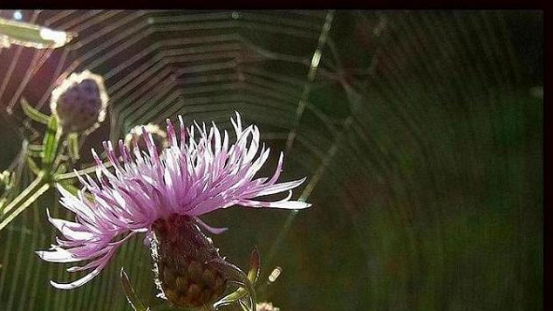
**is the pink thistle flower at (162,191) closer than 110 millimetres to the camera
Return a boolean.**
false

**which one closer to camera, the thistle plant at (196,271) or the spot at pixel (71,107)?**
the thistle plant at (196,271)

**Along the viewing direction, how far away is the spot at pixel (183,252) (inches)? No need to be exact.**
8 inches

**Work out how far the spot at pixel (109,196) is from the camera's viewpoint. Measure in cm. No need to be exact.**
19 centimetres

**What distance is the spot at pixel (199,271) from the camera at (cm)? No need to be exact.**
19 centimetres

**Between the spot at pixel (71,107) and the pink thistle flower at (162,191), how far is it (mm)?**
83 millimetres

